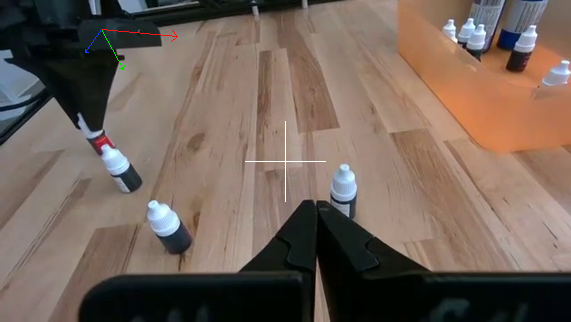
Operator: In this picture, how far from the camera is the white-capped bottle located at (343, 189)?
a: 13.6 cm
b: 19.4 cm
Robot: b: 19.4 cm
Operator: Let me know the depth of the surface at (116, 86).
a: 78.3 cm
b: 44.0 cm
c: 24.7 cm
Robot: b: 44.0 cm
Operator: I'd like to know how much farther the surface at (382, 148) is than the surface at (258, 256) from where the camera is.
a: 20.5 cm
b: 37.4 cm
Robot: a: 20.5 cm
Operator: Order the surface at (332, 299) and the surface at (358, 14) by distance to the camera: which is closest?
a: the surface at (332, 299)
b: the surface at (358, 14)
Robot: a: the surface at (332, 299)
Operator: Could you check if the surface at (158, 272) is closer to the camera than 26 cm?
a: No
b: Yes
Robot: b: Yes
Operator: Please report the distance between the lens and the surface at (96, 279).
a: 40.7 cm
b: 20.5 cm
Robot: b: 20.5 cm
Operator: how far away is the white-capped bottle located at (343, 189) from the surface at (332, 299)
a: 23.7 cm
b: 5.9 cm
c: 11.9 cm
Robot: c: 11.9 cm
